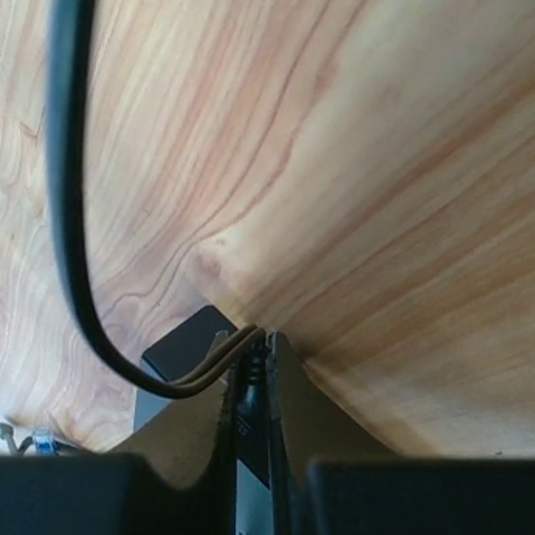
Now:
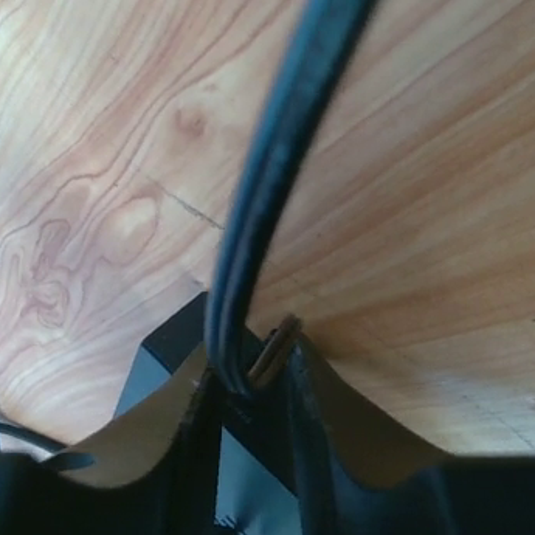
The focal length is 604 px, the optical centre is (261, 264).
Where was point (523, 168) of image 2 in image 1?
[463, 334]
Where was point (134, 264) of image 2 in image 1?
hidden
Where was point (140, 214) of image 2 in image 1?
hidden
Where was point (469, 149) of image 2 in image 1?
[419, 314]
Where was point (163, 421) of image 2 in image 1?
on the gripper
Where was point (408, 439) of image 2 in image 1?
on the gripper
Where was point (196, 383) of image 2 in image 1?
on the gripper
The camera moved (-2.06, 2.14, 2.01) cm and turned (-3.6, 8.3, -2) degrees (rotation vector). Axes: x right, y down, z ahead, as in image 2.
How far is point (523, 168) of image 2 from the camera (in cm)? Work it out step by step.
In image 1: (463, 334)
Lens distortion: small
Corrected for the turn = (463, 334) rotated by (3.6, -8.3, 2) degrees = (367, 299)
Parallax in x = 367 - 523 = -156 px
Pixels from centre = 367 - 261 = 106 px
Depth = (focal length × move right - pixels from centre × move ahead) / parallax = (604 × (-2.06) - 106 × 2.01) / (-156) = (-1244.24 - 213.06) / (-156) = -1457.3 / (-156) = 9.3 cm
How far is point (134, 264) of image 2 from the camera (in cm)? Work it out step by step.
In image 1: hidden, so can't triangulate
Estimated depth ≈ 18.3 cm
